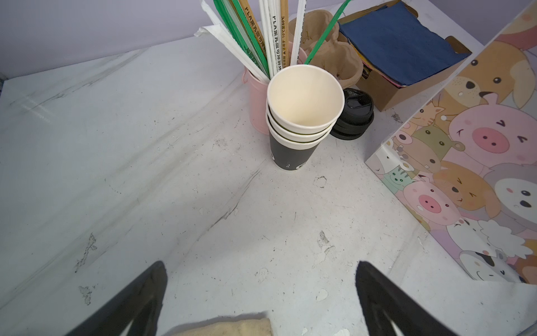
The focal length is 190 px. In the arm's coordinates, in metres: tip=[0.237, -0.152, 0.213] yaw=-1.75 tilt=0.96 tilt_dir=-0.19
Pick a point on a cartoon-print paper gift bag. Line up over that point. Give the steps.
Cartoon-print paper gift bag: pixel (456, 165)
Going straight down, the gripper lands at: (262, 273)
Gap right in the image ≈ 0.216 m
Gap up in the image ≈ 0.100 m
Image right, in the arm's axes = (cos(yaw), sin(yaw)) = (cos(-1.75), sin(-1.75)) = (-0.178, -0.984)
Image up, in the arm's axes = (-sin(yaw), cos(yaw)) = (0.984, -0.178)
Move = gap right × image right + gap up × image up = 0.216 × (-0.178, -0.984) + 0.100 × (0.984, -0.178) = (0.060, -0.230) m
Goal = tip + move = (0.237, -0.152) + (0.060, -0.230) = (0.297, -0.382) m
Length of the move = √(0.060² + (-0.230)²) = 0.238 m
Lined up already (within 0.02 m)? 0.238 ≥ 0.02, so no
